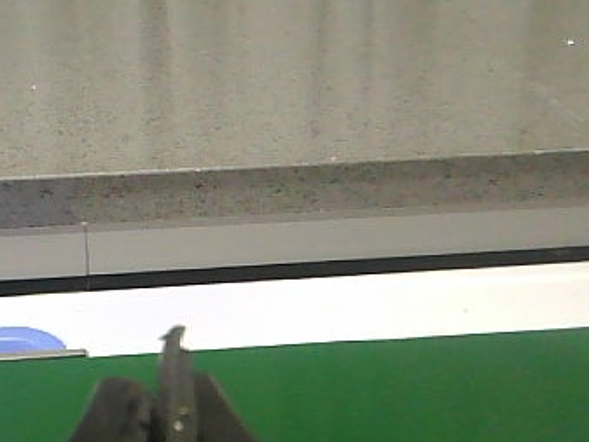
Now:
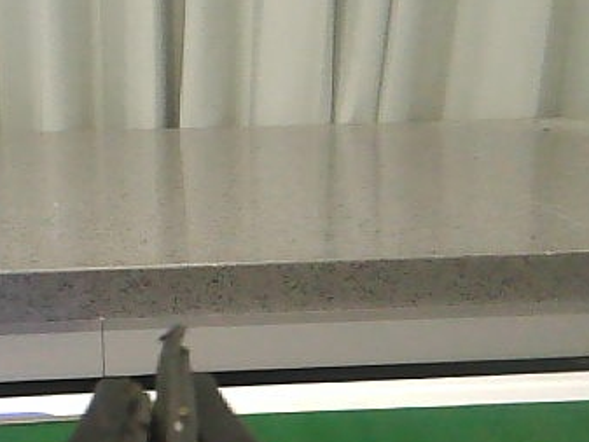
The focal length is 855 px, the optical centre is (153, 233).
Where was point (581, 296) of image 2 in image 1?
[565, 193]
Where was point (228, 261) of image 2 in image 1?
[211, 163]
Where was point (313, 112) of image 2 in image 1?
out of view
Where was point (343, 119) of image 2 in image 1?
out of view
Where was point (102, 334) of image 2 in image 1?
[84, 237]
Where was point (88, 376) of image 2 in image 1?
[71, 275]
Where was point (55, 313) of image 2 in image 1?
[36, 218]
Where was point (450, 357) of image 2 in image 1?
[430, 252]
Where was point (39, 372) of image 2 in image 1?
[23, 273]
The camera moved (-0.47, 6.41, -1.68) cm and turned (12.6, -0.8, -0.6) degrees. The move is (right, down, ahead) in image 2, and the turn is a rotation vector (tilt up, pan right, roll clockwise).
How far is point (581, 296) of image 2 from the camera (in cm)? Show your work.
Match in image 1: (565, 193)
Lens distortion: small
With the camera's turn undone = (565, 193) rotated by (-12.6, 0.8, 0.6) degrees = (585, 387)
Shift in y = 387 − 296 = 91 px
Pixels from centre = 387 − 233 = 154 px
Depth = (focal length × move down − pixels from centre × move ahead) / shift = (855 × 6.41 − 154 × (-1.68)) / 91 = (5480.55 − (-258.72)) / 91 = 5739.27 / 91 = 63.1 cm
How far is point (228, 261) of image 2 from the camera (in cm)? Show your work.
Match in image 1: (211, 163)
Lens distortion: small
With the camera's turn undone = (211, 163) rotated by (-12.6, 0.8, 0.6) degrees = (223, 353)
Shift in y = 353 − 261 = 92 px
Pixels from centre = 353 − 233 = 120 px
Depth = (focal length × move down − pixels from centre × move ahead) / shift = (855 × 6.41 − 120 × (-1.68)) / 92 = (5480.55 − (-201.6)) / 92 = 5682.15 / 92 = 61.8 cm
